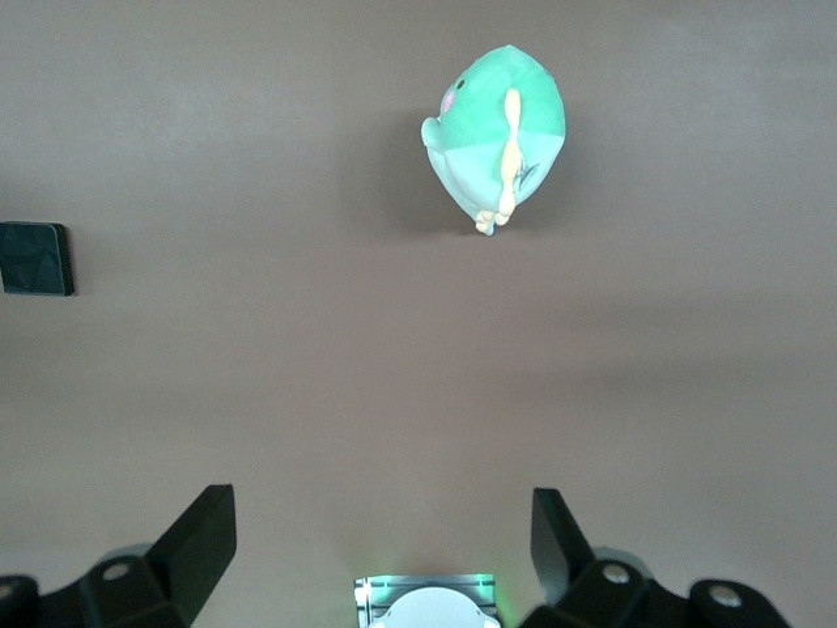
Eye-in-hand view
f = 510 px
What distance separates the plush from the camera?
Its depth is about 386 mm.
Grasp planning: width of the plush?
Around 107 mm, I'd say.
